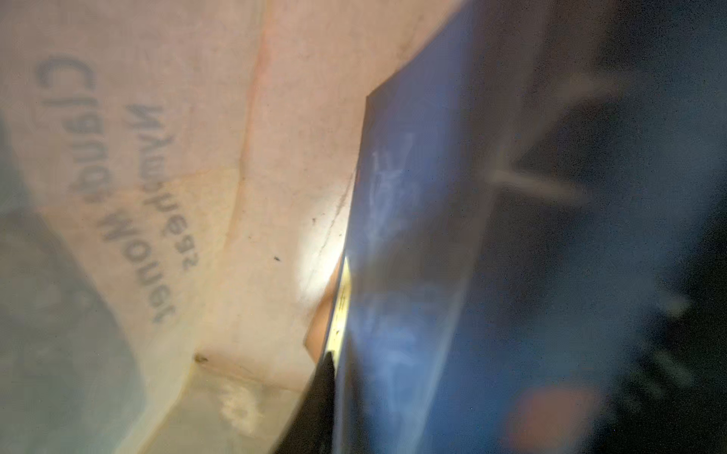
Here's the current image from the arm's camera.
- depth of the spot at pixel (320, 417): 65 mm.
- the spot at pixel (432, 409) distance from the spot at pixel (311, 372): 197 mm.
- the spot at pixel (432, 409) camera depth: 62 mm.
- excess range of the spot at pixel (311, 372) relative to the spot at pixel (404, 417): 160 mm.
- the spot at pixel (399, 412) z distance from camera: 72 mm.
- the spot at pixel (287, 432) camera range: 61 mm.
